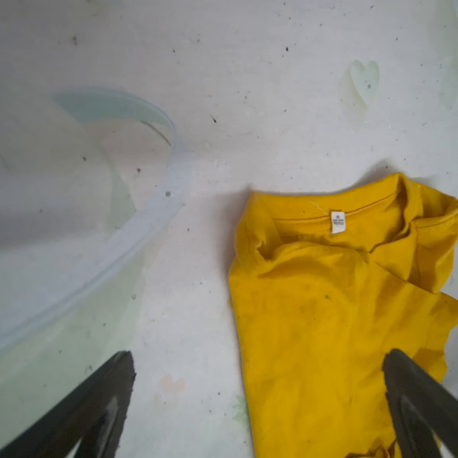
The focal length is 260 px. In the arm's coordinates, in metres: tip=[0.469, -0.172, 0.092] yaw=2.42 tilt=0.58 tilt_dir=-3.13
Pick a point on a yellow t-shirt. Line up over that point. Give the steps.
Yellow t-shirt: at (336, 298)
Where the gripper would land: (202, 294)
Gap right in the picture ≈ 0.096 m
Gap up in the picture ≈ -0.012 m
Picture right, in the arm's axes = (cos(yaw), sin(yaw)) = (cos(2.42), sin(2.42)) = (-0.751, 0.661)
Picture up, in the arm's axes = (-sin(yaw), cos(yaw)) = (-0.661, -0.751)
Move = gap right × picture right + gap up × picture up = 0.096 × (-0.751, 0.661) + (-0.012) × (-0.661, -0.751) = (-0.064, 0.072) m
Target = tip + move = (0.469, -0.172) + (-0.064, 0.072) = (0.405, -0.100) m
Length of the move = √((-0.064)² + 0.072²) = 0.096 m
Lined up already (within 0.02 m)? 0.096 ≥ 0.02, so no
